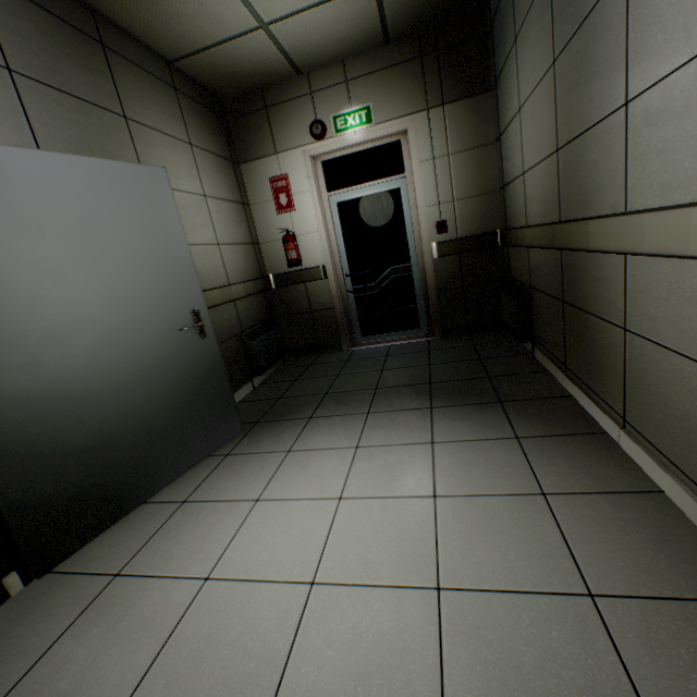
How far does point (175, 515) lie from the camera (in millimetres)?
2020

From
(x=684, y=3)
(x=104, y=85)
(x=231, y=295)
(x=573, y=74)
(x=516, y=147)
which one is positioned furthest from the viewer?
(x=231, y=295)

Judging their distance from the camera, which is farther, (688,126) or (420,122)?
(420,122)

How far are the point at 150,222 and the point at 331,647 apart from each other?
247 cm

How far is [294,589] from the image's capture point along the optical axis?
1.41 meters

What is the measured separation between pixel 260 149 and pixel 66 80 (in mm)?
2272

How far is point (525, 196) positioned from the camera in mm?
3004

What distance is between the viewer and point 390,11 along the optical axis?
3.20 m

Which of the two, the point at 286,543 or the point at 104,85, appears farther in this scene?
the point at 104,85

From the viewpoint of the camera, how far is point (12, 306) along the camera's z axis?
65.3 inches

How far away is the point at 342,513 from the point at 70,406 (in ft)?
5.04

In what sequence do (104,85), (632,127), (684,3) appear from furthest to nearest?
1. (104,85)
2. (632,127)
3. (684,3)

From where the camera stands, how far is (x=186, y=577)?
157 cm

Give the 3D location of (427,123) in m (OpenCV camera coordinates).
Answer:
(0.88, -2.50, 3.87)

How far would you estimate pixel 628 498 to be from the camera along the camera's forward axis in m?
1.52

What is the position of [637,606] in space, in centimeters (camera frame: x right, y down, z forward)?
(92, 82, 111)

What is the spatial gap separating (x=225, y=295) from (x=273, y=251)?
4.21ft

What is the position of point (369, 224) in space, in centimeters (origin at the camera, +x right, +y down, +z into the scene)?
(27, -158, 446)

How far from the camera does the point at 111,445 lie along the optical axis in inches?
79.0

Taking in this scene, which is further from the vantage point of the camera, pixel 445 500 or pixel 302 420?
pixel 302 420

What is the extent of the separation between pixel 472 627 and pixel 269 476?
141 cm

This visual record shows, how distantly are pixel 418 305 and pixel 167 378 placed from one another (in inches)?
127

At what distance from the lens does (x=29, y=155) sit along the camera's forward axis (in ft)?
5.72
